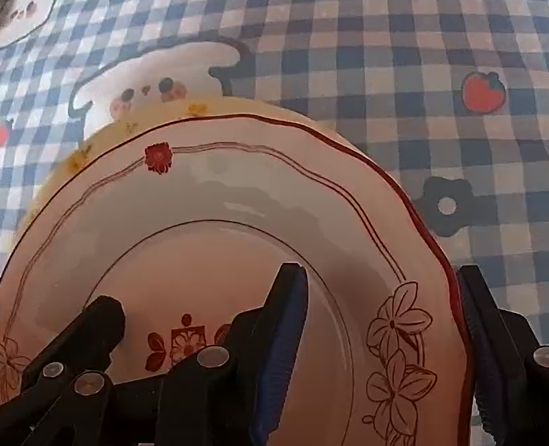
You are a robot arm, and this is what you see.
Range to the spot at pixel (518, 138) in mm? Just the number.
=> 174
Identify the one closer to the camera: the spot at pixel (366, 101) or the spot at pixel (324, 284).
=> spot at pixel (324, 284)
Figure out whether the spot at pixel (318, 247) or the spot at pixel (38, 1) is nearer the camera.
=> spot at pixel (318, 247)
